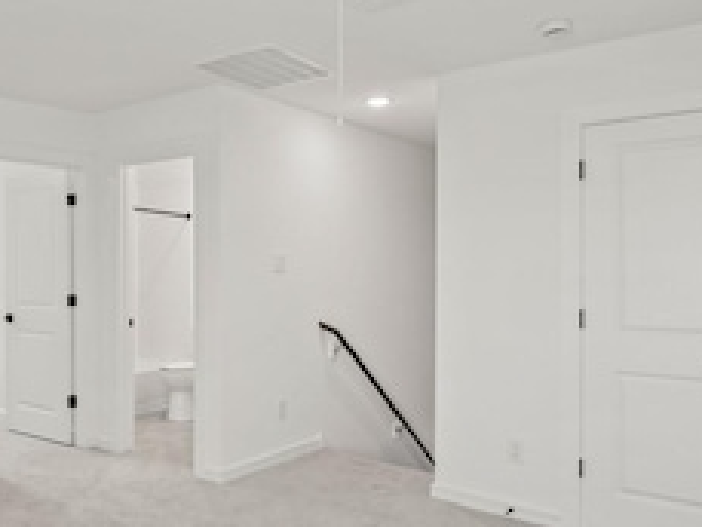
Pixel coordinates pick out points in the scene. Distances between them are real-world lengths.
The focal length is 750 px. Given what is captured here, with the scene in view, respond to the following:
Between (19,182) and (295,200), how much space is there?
6.88ft

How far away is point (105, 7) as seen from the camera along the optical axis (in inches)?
118

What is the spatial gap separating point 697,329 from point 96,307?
347 centimetres

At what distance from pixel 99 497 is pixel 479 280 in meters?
2.42

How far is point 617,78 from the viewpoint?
397cm

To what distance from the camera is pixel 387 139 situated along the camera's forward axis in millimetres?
6488

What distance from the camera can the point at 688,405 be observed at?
3.87 meters

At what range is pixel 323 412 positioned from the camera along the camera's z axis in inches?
216

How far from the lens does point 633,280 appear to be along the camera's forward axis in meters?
3.97

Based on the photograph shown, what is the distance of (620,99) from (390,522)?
7.70 feet

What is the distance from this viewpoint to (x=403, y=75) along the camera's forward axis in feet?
14.6

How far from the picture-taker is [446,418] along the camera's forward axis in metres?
4.42

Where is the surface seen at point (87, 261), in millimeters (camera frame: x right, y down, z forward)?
(-1876, -12, 5010)

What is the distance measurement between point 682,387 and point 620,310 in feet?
1.37

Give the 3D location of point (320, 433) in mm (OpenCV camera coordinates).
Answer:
(-284, 1197, 5431)

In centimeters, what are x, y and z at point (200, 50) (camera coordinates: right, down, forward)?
(-78, -107, 369)

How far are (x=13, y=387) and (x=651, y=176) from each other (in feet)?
14.5

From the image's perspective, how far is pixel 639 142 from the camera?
394 cm
